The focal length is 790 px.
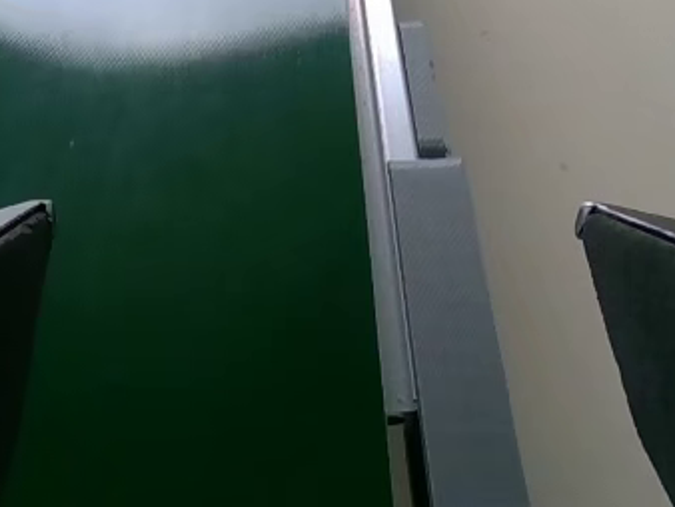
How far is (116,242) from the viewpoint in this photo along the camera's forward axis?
131 mm

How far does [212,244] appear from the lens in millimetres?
131

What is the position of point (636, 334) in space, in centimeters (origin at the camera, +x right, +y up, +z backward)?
(3.5, -0.9, -9.7)

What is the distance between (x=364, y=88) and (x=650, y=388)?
0.253 ft

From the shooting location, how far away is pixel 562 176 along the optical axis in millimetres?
222

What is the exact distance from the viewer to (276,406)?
0.382 ft

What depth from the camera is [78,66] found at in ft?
0.494

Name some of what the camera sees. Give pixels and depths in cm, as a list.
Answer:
- green belt [176,210]: 13.4 cm

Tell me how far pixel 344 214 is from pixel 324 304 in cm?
1.7

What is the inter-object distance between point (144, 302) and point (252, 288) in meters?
0.017

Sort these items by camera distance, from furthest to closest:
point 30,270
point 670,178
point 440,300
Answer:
point 670,178
point 440,300
point 30,270

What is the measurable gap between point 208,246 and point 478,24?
0.160 m

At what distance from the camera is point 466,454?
0.359 ft

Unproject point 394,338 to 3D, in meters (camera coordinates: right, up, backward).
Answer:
(0.008, -0.013, -0.122)

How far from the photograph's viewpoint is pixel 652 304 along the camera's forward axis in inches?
3.62

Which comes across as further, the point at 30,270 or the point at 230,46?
the point at 230,46

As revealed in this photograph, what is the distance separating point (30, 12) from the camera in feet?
0.515

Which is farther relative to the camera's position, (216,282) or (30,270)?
(216,282)
